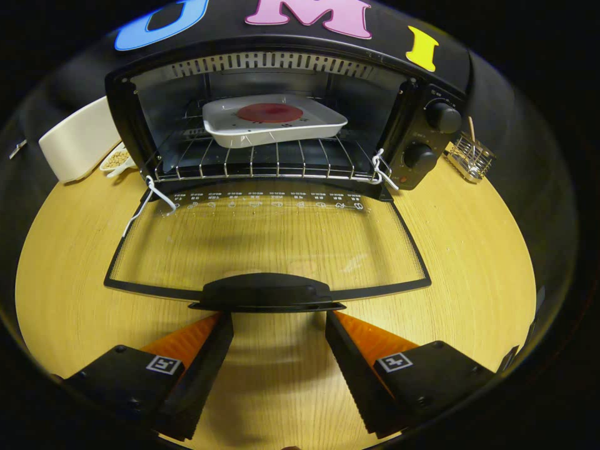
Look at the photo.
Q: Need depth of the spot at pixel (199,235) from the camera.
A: about 199mm
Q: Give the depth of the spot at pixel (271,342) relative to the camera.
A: about 145mm
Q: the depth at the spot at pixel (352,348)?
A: about 92mm
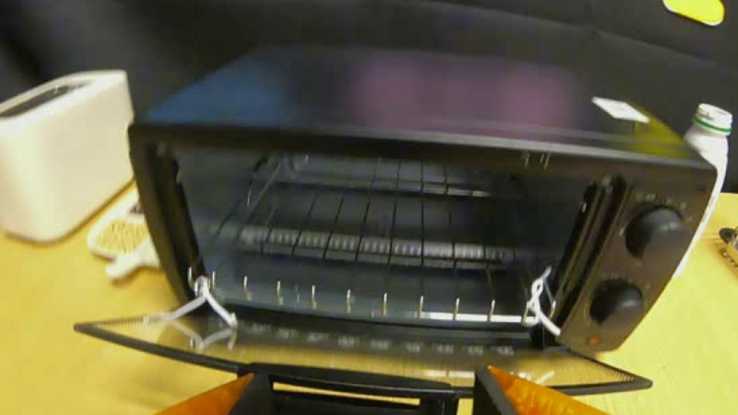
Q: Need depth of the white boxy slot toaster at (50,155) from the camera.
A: about 371mm
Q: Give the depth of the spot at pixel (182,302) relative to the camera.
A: about 301mm
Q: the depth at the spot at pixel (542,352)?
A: about 308mm
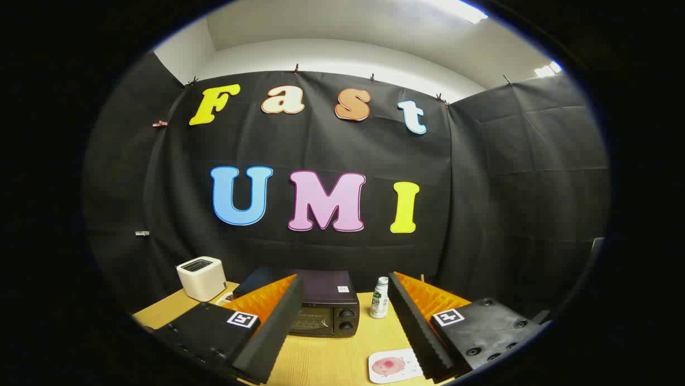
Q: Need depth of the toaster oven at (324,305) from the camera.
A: about 354mm
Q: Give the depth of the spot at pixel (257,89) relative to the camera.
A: about 853mm
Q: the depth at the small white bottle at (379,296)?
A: about 491mm
